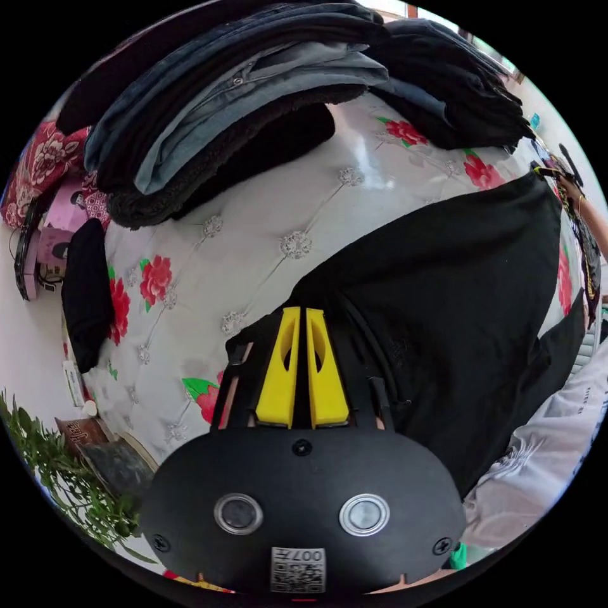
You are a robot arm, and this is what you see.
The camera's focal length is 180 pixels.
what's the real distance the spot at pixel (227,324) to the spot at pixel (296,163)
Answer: 23.6 centimeters
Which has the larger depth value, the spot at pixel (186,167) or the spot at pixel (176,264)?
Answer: the spot at pixel (176,264)
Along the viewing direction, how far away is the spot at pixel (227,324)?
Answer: 20.3 centimeters
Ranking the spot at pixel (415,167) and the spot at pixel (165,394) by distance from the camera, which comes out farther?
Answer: the spot at pixel (165,394)
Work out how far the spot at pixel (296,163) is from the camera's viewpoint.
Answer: 20.1 centimeters
